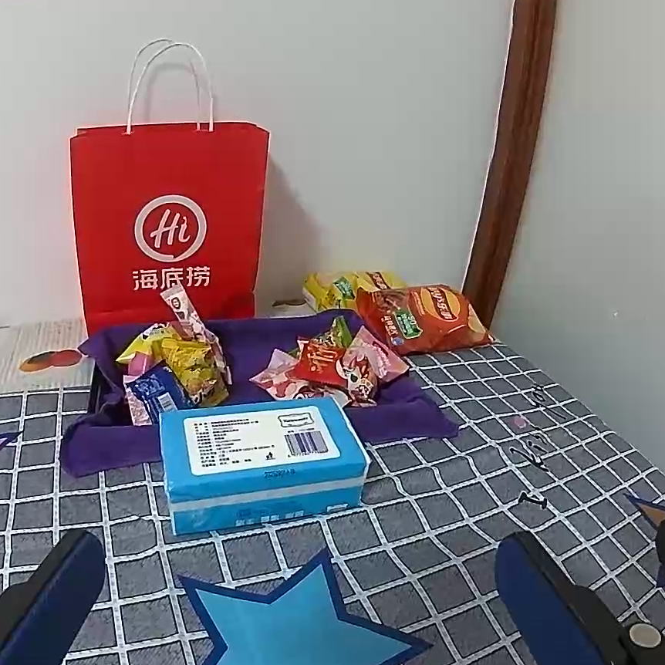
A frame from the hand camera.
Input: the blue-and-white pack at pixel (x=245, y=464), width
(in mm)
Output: Close to 100 mm.
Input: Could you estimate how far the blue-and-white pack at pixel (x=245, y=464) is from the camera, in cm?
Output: About 34.7 cm from the camera.
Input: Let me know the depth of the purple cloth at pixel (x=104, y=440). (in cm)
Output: Around 39.1 cm.
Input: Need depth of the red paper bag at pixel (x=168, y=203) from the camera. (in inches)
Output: 19.3 in.
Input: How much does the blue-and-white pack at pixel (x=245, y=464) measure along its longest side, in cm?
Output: It's 15.4 cm long.
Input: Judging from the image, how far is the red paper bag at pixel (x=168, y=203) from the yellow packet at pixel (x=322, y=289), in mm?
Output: It's about 275 mm.
